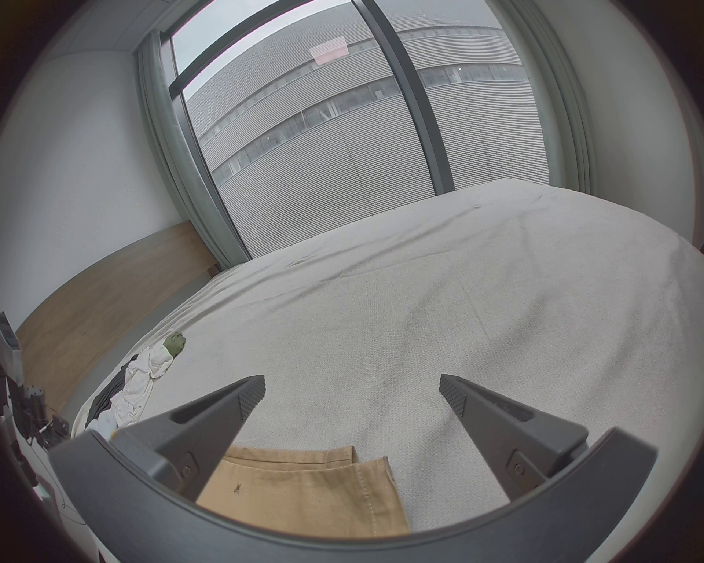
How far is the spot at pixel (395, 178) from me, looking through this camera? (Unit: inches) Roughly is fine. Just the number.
39
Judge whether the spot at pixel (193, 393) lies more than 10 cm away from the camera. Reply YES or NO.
YES
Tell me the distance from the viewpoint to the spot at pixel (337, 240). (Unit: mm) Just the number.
706
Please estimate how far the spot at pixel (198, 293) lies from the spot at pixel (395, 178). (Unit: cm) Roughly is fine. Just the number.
131
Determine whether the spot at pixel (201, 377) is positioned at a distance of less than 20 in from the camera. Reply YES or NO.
YES
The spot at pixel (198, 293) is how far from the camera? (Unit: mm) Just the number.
927
